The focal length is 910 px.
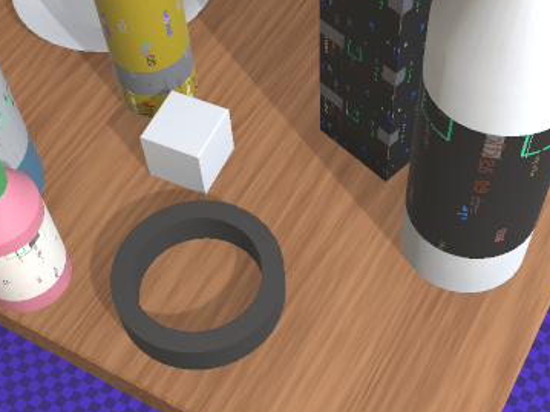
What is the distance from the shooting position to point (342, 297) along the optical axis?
54.2cm

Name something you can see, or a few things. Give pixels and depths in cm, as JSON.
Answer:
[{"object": "can", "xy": [140, 8], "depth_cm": 53.7}, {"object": "cube", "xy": [187, 141], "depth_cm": 56.1}, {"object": "bottle", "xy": [3, 232], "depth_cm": 48.3}]

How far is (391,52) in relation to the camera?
19.38 inches

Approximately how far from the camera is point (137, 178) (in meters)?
0.60

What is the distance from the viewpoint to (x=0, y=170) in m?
0.47

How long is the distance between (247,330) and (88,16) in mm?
296

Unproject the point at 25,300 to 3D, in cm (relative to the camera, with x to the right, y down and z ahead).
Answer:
(-14.7, 5.6, 53.6)

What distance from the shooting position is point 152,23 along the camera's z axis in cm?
54.9

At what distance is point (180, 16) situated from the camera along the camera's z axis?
0.57 metres

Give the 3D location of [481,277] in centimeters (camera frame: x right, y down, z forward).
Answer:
(11.9, 4.2, 52.6)

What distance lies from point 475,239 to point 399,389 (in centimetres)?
9.5

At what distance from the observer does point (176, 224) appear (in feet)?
1.81

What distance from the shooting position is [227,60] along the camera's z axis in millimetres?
652
